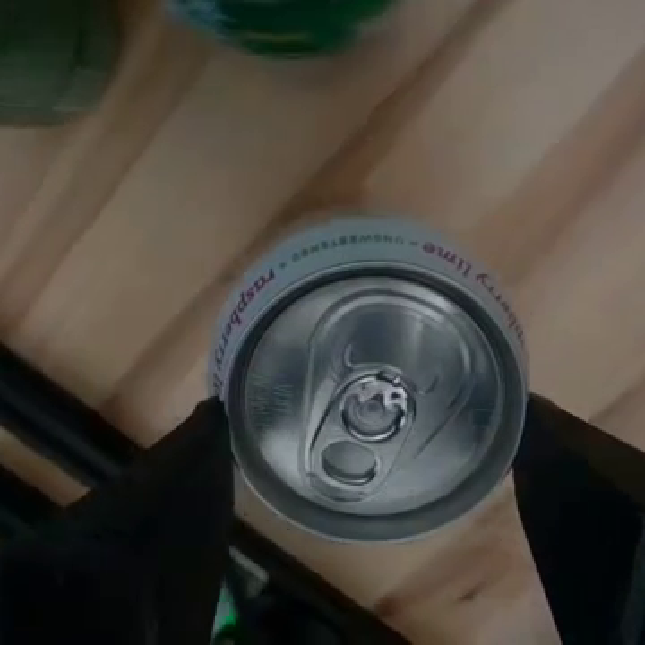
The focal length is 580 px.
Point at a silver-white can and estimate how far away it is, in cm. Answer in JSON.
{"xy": [369, 359], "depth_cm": 10.0}
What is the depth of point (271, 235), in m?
0.233
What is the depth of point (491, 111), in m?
0.213
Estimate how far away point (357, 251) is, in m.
0.097
